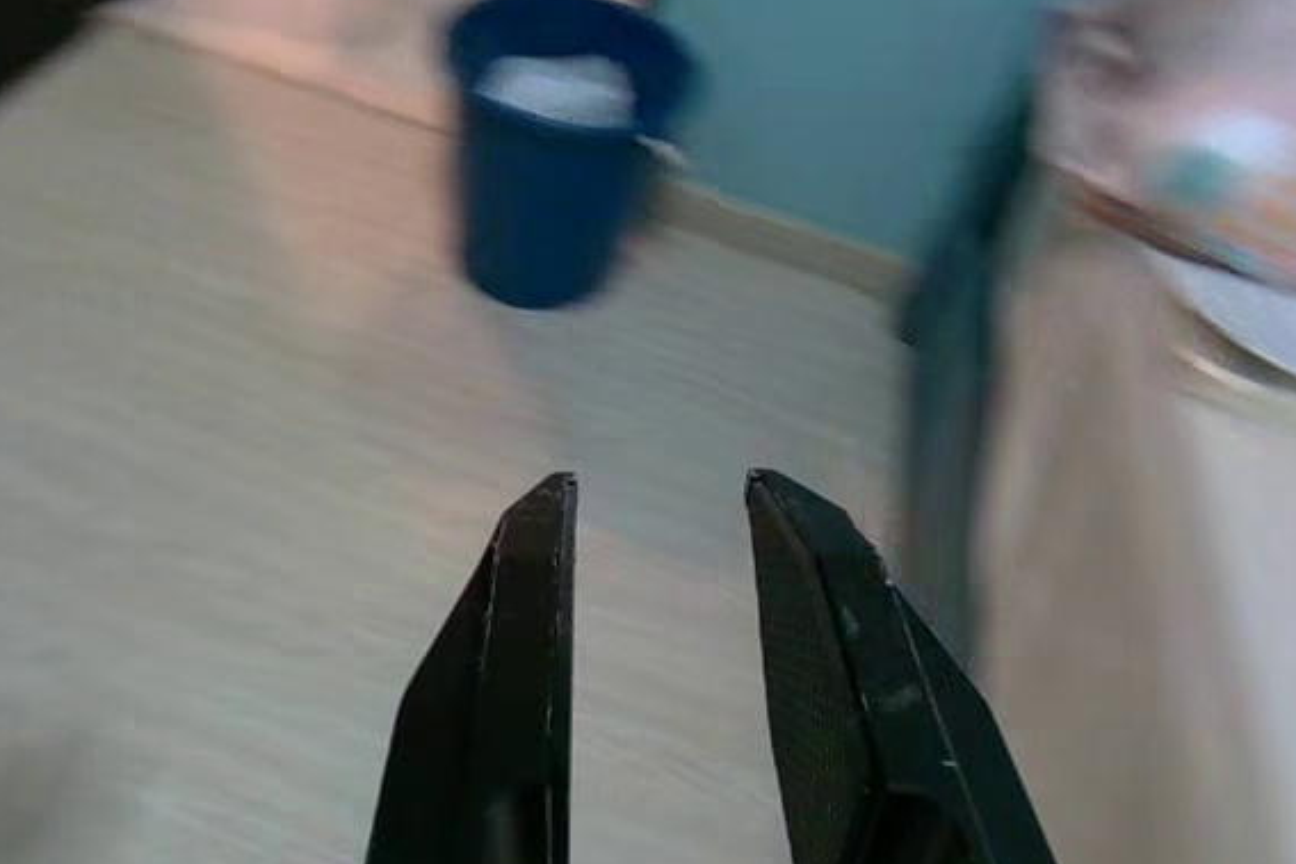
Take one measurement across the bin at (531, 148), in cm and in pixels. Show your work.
Actual span ≈ 23.2 cm
Edge pixels: (455, 148), (671, 148)
Span in the image = 671 - 455 = 216 px
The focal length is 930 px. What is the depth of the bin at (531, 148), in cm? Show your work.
Depth = focal length * actual span / span in the image = 930 * 23.2 / 216 = 99.9 cm
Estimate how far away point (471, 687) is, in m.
0.074
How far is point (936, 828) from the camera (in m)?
0.065
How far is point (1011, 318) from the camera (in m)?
0.803
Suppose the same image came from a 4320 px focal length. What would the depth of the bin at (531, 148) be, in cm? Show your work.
Depth = focal length * actual span / span in the image = 4320 * 23.2 / 216 = 464.0 cm
